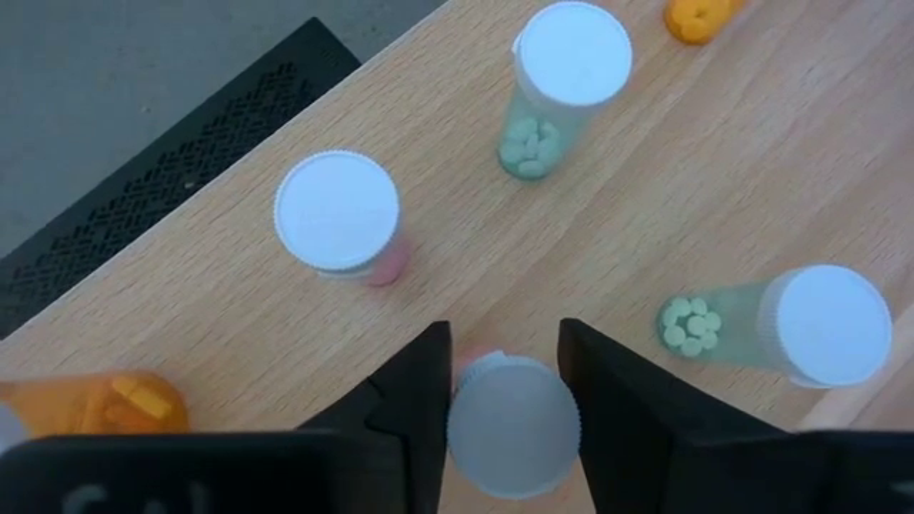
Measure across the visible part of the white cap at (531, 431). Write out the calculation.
Actual span ≈ 2.6 cm
Edge pixels: (449, 412), (579, 443)
Span in pixels = sqrt((579 - 449)^2 + (443 - 412)^2) = 134 px
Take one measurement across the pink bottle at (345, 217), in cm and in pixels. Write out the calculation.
Actual span ≈ 2.5 cm
Edge pixels: (276, 217), (397, 217)
Span in pixels = 397 - 276 = 121 px
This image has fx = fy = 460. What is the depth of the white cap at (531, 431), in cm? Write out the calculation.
Distance from the camera = focal length * actual span / span in pixels = 460 * 2.6 / 134 = 8.9 cm
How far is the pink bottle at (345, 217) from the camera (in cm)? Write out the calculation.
Distance from the camera = focal length * actual span / span in pixels = 460 * 2.5 / 121 = 9.5 cm
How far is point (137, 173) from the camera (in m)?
0.57
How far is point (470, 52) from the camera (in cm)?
16.7
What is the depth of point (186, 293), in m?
0.15
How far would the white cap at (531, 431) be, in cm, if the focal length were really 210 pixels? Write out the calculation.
Distance from the camera = focal length * actual span / span in pixels = 210 * 2.6 / 134 = 4.1 cm
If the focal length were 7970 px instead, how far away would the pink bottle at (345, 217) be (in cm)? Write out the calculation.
Distance from the camera = focal length * actual span / span in pixels = 7970 * 2.5 / 121 = 164.7 cm
